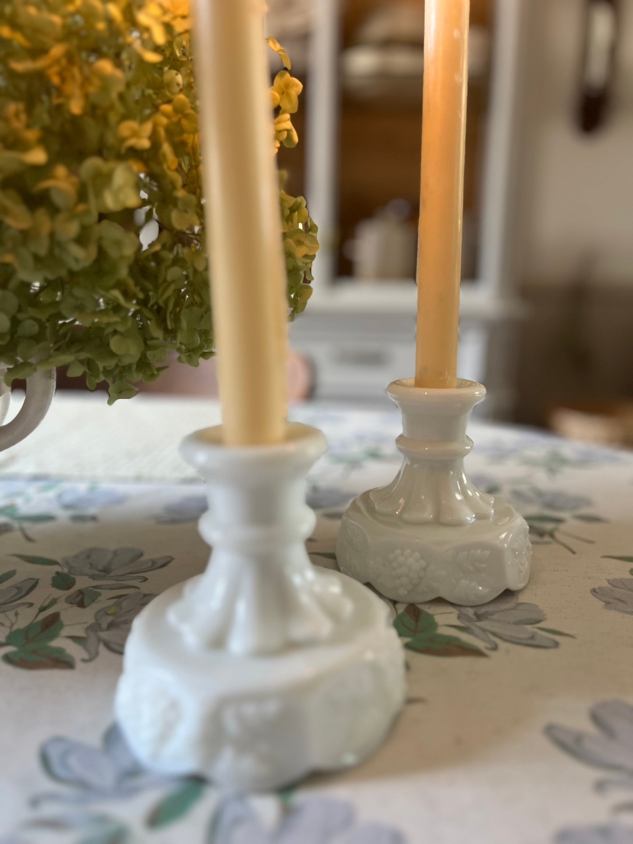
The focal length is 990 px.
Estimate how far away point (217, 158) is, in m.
0.285
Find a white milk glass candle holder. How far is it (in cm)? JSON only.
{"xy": [260, 636], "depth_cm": 29.8}
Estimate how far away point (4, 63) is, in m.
0.314
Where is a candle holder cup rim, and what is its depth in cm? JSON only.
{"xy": [247, 454], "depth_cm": 29.4}
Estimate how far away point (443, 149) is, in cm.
39.6
